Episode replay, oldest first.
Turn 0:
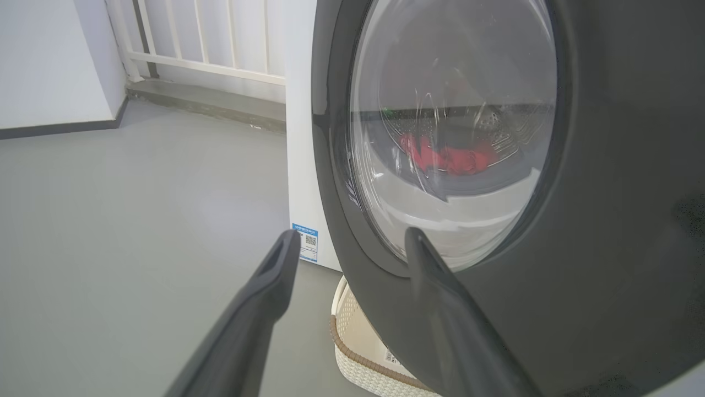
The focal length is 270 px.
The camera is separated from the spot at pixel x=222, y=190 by 1.0 m.
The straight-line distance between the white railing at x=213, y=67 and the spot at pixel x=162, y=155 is 0.5 m.
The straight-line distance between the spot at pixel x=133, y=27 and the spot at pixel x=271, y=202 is 1.3 m.
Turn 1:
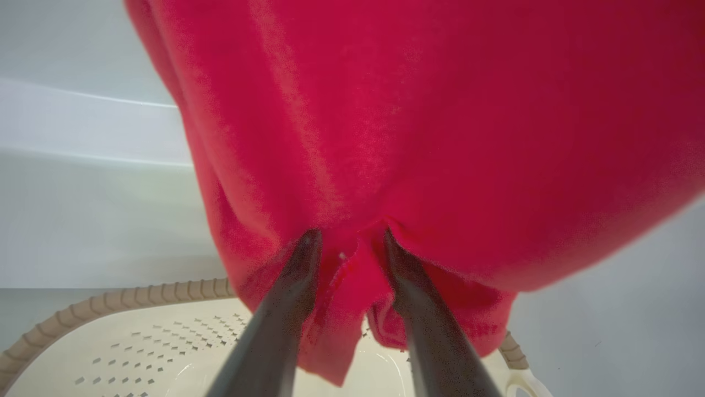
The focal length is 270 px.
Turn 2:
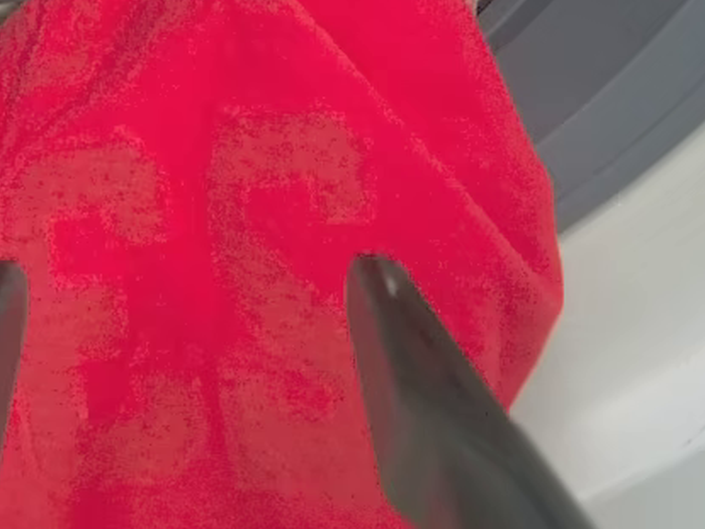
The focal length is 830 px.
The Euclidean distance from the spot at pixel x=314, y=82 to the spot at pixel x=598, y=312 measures 0.1 m.
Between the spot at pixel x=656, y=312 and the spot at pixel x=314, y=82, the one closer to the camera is the spot at pixel x=314, y=82.
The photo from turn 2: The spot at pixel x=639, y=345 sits 0.2 m from the camera.
